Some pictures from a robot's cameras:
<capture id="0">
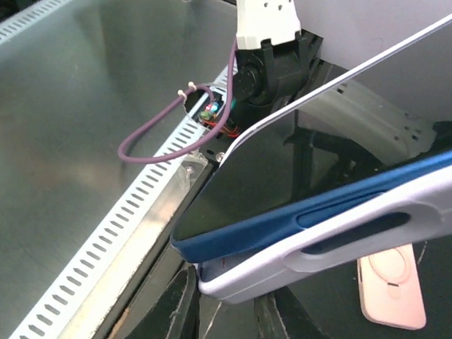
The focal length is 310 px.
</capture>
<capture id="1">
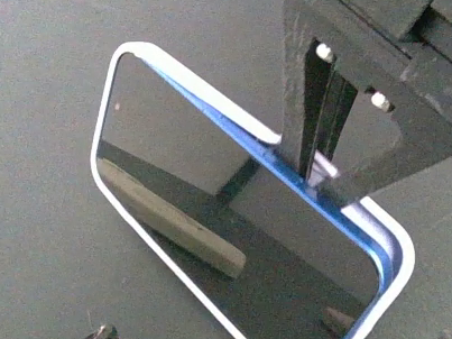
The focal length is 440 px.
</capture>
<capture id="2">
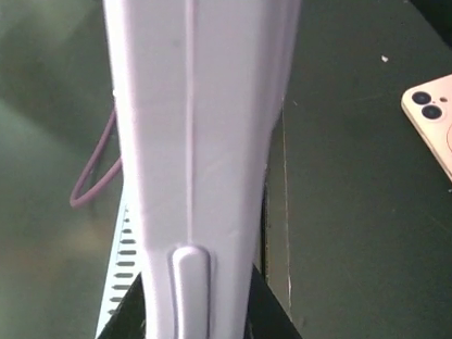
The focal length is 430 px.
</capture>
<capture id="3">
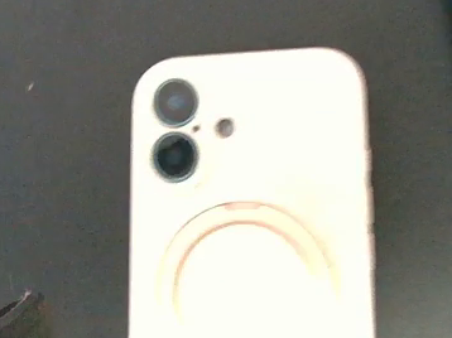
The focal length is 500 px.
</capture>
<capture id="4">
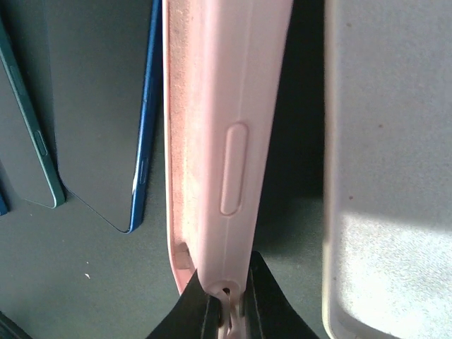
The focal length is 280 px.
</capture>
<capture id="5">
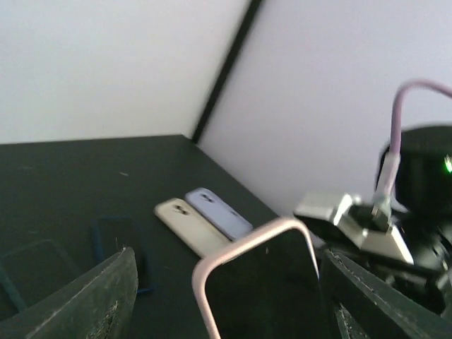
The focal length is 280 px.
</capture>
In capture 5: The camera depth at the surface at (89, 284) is 7 centimeters.
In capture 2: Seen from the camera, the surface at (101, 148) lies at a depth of 48 centimeters.
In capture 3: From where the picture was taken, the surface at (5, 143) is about 19 centimeters away.
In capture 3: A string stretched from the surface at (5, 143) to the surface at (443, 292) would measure 16 centimeters.
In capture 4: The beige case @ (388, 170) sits 8 centimeters from the camera.
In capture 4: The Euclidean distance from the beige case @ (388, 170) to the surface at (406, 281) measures 4 centimeters.
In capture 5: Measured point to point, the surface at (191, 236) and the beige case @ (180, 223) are 4 centimeters apart.
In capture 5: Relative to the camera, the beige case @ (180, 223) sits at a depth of 55 centimeters.
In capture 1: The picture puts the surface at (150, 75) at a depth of 19 centimeters.
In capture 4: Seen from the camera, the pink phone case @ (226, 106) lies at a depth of 5 centimeters.
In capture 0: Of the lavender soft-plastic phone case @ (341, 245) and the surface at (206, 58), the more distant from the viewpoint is the surface at (206, 58).
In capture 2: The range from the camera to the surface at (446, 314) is 34 centimeters.
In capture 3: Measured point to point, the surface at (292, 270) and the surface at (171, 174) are 5 centimeters apart.
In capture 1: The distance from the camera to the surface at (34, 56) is 33 centimeters.
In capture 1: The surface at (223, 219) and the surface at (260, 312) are 4 centimeters apart.
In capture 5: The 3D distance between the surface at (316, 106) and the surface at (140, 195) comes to 49 centimeters.
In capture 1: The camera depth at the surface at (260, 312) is 17 centimeters.
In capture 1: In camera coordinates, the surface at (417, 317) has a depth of 17 centimeters.
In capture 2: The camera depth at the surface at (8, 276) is 43 centimeters.
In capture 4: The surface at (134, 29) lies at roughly 11 centimeters from the camera.
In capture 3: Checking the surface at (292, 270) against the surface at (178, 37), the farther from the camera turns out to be the surface at (178, 37).
